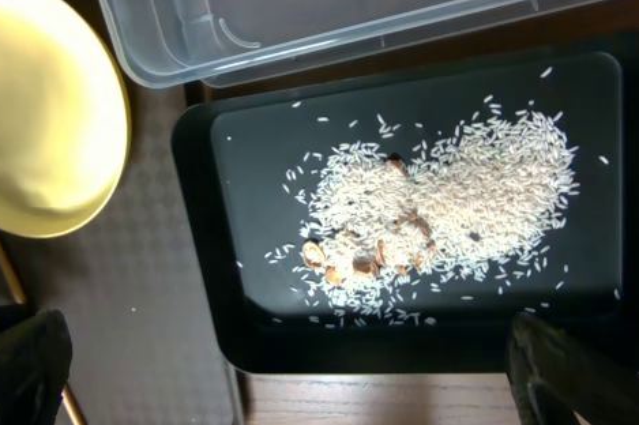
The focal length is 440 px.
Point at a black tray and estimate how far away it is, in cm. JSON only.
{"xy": [617, 83], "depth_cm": 24.5}
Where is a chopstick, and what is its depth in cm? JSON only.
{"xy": [75, 410], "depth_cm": 40.7}
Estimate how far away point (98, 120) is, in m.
0.319
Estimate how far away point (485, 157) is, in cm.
26.9
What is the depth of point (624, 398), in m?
0.064
